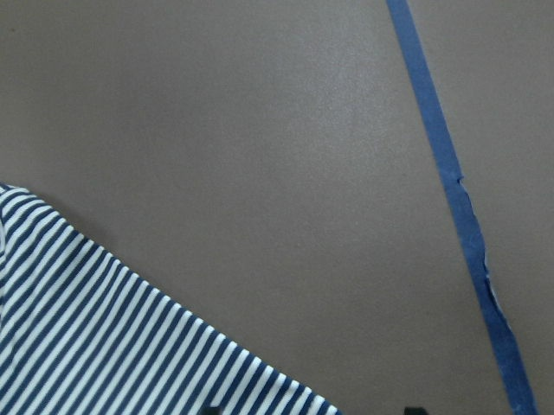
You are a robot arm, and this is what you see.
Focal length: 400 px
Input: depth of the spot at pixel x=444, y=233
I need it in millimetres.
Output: 181 mm.
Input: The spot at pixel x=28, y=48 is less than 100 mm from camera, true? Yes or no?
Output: No.
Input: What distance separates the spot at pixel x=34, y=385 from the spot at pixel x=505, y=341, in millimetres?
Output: 207 mm.
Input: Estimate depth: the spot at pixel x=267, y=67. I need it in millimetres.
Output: 212 mm.
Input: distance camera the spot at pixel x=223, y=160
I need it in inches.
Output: 7.9 in.
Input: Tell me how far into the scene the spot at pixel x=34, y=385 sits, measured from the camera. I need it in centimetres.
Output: 18.0 cm.
